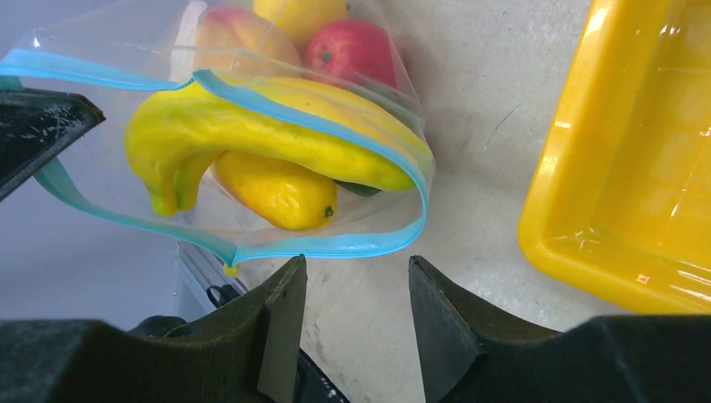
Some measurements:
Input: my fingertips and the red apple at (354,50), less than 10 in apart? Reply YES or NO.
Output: YES
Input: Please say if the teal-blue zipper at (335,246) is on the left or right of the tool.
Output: left
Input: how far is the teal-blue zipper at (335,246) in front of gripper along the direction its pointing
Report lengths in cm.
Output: 3.6
